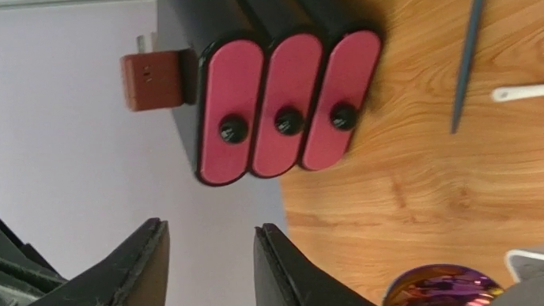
delta depth the surface at (220,242) vs the surface at (474,179)?
428 mm.
depth from camera for the surface at (69,256)
780 mm.
The surface at (423,289) vs the surface at (237,138): is the first one nearer the camera?
Yep.
In this picture, how far from the camera is the surface at (365,88)?
540 mm.
How far is it from the surface at (72,200) over to the surface at (69,256)?
90 mm.
please estimate depth for the surface at (72,200)
792 mm.
Give the 3D distance separating the surface at (474,179) and the surface at (220,242).
511 mm.
